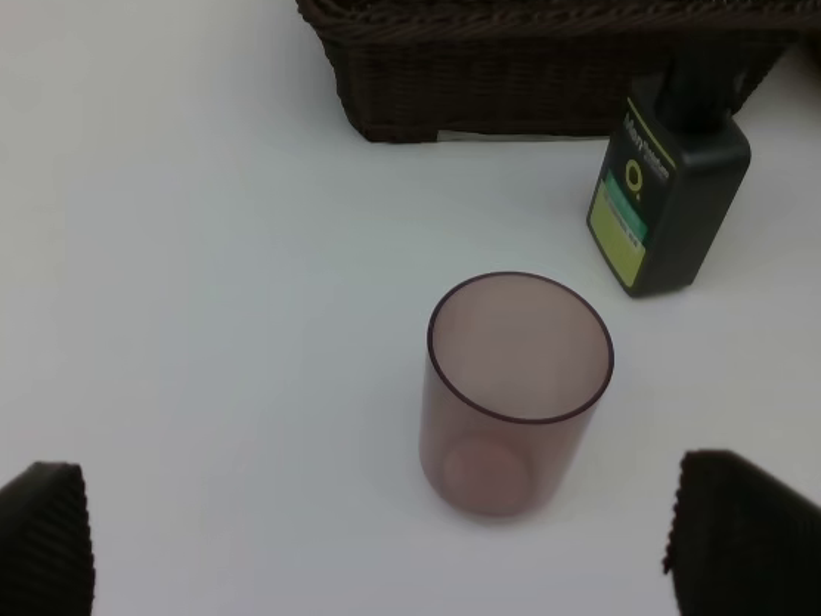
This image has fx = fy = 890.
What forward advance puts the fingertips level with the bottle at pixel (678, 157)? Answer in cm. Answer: Along the gripper's pointing direction, the bottle at pixel (678, 157) lies ahead of the fingertips by 27.6 cm.
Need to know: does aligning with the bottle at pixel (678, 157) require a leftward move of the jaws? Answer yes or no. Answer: No
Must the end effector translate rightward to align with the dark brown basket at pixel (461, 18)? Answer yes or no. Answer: Yes
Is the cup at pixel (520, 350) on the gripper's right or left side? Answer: With respect to the fingers, the cup at pixel (520, 350) is located on the right.
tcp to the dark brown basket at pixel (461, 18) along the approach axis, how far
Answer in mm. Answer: The gripper's remaining advance to be level with the dark brown basket at pixel (461, 18) is 362 mm.
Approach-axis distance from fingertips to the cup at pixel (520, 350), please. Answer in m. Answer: Only counting the approach direction, the cup at pixel (520, 350) is forward of the fingertip plane by 0.232 m.
